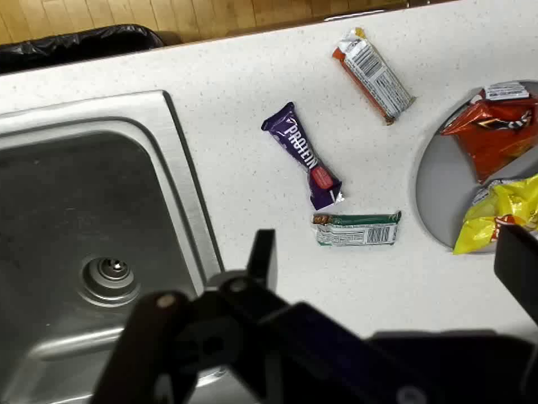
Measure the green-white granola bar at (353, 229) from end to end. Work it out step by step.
Actual size ≈ 11.6 cm
Edges: (316, 230), (397, 228)
Apparent size = √((397 - 316)² + (230 - 228)²) = 81 px
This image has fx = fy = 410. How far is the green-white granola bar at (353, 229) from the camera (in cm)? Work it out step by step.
Distance = focal length · actual size / apparent size = 410 · 11.6 / 81 = 58.7 cm
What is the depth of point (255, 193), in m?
0.555
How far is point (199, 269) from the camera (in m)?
0.590
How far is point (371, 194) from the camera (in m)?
0.581
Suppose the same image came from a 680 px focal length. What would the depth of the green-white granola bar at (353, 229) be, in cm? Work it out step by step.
Distance = focal length · actual size / apparent size = 680 · 11.6 / 81 = 97.4 cm
